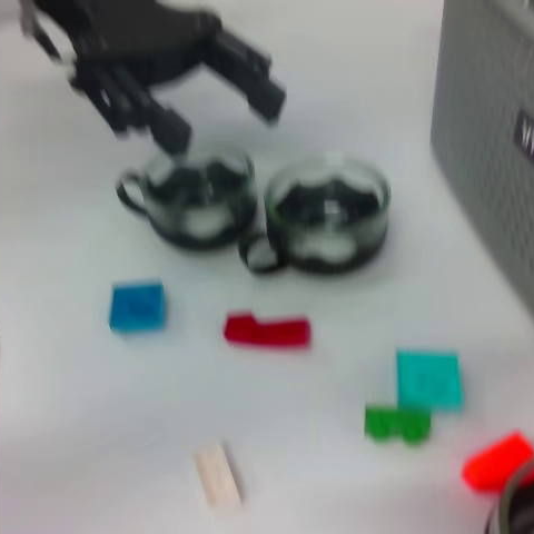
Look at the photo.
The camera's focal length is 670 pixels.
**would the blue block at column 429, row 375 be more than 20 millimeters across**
yes

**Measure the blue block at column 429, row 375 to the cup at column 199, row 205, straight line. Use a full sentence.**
Between the blue block at column 429, row 375 and the cup at column 199, row 205, the distance is 19.0 centimeters.

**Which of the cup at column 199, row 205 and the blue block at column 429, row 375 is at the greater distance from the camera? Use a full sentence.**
Of the cup at column 199, row 205 and the blue block at column 429, row 375, the more remote from the camera is the cup.

